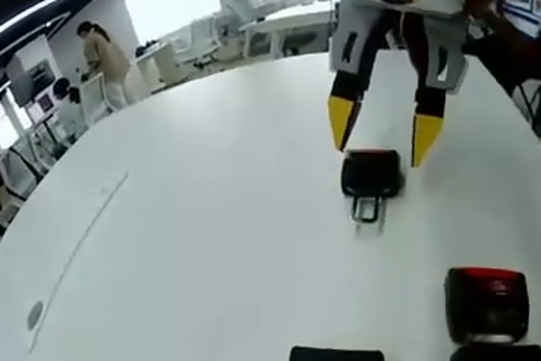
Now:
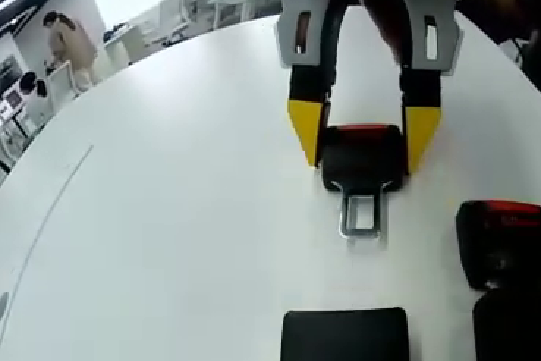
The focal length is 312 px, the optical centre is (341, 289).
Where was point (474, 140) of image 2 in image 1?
[475, 202]
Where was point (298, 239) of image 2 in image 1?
[313, 288]
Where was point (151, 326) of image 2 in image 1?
[185, 347]
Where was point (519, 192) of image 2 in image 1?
[510, 254]
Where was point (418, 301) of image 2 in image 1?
[406, 348]
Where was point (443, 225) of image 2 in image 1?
[436, 283]
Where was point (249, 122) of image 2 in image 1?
[278, 172]
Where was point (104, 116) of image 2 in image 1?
[142, 140]
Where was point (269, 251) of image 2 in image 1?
[288, 296]
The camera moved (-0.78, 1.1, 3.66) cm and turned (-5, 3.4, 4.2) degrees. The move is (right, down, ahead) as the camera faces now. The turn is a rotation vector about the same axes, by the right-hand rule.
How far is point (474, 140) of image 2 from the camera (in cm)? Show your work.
Same point in image 1: (475, 202)
Lens distortion: too large to triangulate
Estimated depth ≈ 20.5 cm
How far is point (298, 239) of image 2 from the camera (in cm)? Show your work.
Same point in image 1: (313, 288)
Lens distortion: small
Corrected for the turn = (313, 288) rotated by (5, -3.4, -4.2) degrees = (293, 263)
Shift in y = 263 − 239 = 24 px
Pixels from centre = 263 − 289 = -26 px
Depth = (focal length × move down − pixels from centre × move ahead) ÷ shift = (312 × 1.1 − (-26) × 3.66) ÷ 24 = (343.2 − (-95.16)) ÷ 24 = 438.36 ÷ 24 = 18.3 cm
